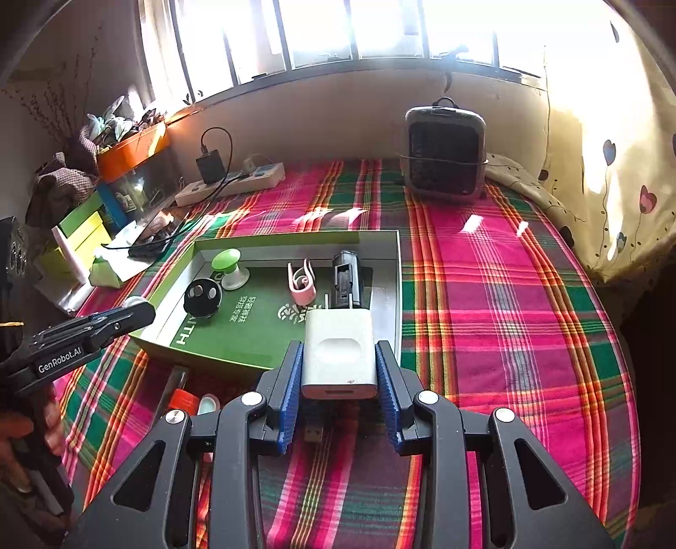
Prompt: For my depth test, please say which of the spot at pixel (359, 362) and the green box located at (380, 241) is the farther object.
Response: the green box located at (380, 241)

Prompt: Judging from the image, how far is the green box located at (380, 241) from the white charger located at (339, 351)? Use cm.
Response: 15.7 cm

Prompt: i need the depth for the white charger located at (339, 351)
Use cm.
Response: 11.2 cm

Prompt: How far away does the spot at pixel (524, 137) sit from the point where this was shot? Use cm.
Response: 36.3 cm

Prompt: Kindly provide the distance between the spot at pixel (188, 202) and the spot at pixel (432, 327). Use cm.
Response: 54.1 cm

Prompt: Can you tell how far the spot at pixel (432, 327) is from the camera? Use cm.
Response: 19.9 cm

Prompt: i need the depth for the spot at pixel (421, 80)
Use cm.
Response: 36.2 cm

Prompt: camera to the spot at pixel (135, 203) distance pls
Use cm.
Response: 50.8 cm

